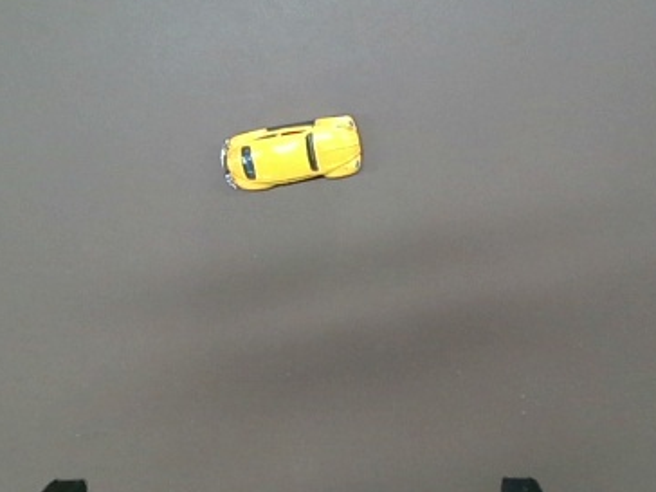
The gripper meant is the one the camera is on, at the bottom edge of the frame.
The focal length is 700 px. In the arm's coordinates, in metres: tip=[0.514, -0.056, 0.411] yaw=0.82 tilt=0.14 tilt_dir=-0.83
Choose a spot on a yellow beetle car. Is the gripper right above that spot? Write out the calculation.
Yellow beetle car: pixel (260, 159)
Where the gripper would land: (332, 189)
Error right in the picture ≈ -0.054 m
Error up in the picture ≈ 0.029 m
Picture right, in the arm's axes = (cos(yaw), sin(yaw)) = (cos(0.82), sin(0.82)) = (0.682, 0.731)
Picture up, in the arm's axes = (-sin(yaw), cos(yaw)) = (-0.731, 0.682)
Move = error right · picture right + error up · picture up = -0.054 · (0.682, 0.731) + 0.029 · (-0.731, 0.682) = (-0.058, -0.020) m
Goal = tip + move = (0.514, -0.056) + (-0.058, -0.020) = (0.456, -0.076) m
Distance to move = √((-0.058)² + (-0.020)²) = 0.061 m
Lined up (within 0.02 m)? 0.061 ≥ 0.02, so no
